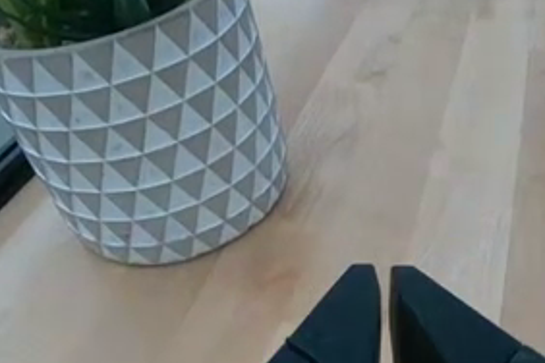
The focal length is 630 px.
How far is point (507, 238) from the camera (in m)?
0.31
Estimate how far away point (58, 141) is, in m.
0.28
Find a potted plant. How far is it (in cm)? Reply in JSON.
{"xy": [113, 37], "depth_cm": 25.1}
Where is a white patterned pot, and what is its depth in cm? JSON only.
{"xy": [138, 107], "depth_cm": 27.1}
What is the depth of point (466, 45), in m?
0.46
